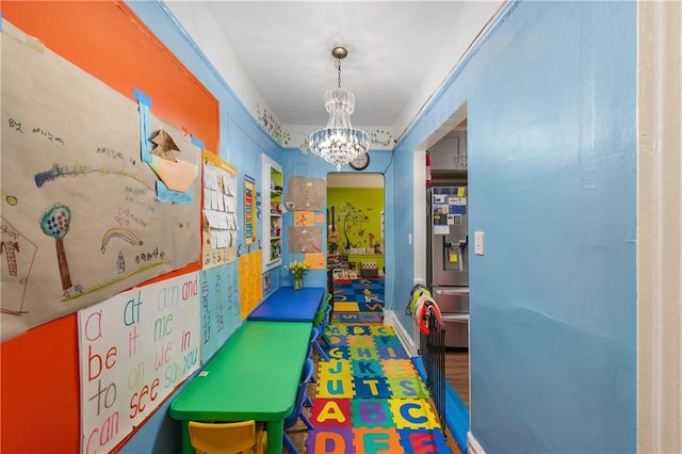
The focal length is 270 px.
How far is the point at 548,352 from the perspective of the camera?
975 mm

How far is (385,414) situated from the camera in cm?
192

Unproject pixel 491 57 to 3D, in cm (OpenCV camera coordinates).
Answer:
(73, -82, 129)

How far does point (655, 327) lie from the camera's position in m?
0.42

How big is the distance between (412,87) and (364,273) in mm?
4808

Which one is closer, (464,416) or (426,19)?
(426,19)

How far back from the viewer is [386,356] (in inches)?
108

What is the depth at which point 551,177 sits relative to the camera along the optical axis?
3.12ft

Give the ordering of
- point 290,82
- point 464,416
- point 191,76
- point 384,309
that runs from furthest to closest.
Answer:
1. point 384,309
2. point 290,82
3. point 464,416
4. point 191,76

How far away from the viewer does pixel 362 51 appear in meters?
1.95

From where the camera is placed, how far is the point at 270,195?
2922 mm

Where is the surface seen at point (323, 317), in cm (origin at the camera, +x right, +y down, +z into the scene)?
(-18, 93, 276)

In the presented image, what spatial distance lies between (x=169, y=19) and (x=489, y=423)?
2.45 meters

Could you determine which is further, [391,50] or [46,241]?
[391,50]

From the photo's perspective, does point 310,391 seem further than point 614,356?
Yes

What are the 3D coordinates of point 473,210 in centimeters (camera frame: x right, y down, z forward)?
(76, -9, 153)

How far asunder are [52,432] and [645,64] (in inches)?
59.4

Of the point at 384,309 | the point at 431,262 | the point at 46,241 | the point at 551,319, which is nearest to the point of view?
the point at 46,241

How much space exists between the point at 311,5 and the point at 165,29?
79cm

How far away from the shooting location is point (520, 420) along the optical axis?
1.12m

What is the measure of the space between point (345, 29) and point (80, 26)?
140 cm

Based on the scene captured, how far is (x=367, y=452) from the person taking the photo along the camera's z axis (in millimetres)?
1596

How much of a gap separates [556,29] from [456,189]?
1997mm
